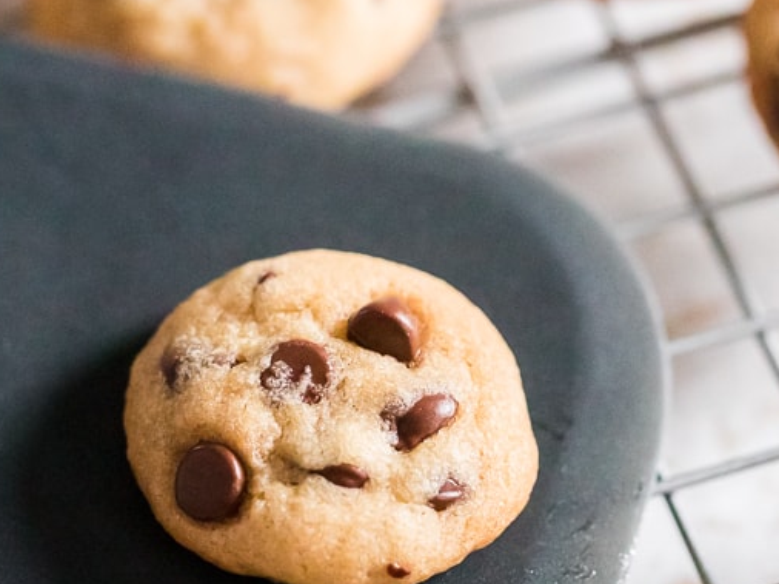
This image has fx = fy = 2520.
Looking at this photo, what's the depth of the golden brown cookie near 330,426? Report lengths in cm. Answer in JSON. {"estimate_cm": 27.0}
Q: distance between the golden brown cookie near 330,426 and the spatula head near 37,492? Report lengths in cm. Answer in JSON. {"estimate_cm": 3.5}
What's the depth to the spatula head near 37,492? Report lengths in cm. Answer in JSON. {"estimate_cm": 28.3}
